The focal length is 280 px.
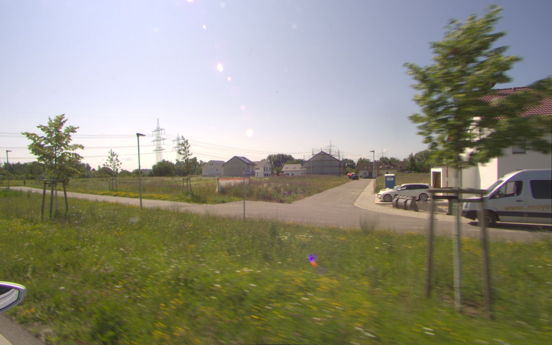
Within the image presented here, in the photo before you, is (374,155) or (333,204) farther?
(374,155)

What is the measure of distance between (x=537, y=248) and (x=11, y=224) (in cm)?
1526

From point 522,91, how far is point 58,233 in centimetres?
890

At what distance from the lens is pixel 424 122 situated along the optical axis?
15.5 ft

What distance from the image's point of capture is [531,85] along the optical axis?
3668mm

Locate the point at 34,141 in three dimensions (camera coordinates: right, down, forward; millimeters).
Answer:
(-9358, -1335, 10932)

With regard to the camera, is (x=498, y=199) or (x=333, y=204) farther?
(x=333, y=204)

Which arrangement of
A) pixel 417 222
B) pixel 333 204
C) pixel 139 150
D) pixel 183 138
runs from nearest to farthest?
pixel 417 222 < pixel 139 150 < pixel 333 204 < pixel 183 138

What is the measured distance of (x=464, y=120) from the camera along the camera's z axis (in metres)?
3.73

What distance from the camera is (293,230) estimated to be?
37.8 ft

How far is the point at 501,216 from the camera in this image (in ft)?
41.8

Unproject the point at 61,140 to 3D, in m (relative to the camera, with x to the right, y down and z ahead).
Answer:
(-8.85, -1.48, 11.60)

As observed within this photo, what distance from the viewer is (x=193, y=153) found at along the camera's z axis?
91.4 feet

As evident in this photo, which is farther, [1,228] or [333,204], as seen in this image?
[333,204]

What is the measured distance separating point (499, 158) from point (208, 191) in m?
28.2

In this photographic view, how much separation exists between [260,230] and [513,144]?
325 inches

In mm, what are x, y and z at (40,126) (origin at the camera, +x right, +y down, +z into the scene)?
(-9724, -2012, 11646)

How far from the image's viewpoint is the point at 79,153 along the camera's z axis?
485 inches

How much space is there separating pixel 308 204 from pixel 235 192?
846 cm

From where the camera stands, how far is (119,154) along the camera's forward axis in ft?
119

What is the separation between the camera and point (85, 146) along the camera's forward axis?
495 inches

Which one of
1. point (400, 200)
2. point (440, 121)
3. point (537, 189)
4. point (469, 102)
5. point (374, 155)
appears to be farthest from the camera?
point (374, 155)

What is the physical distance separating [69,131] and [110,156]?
26.1 metres
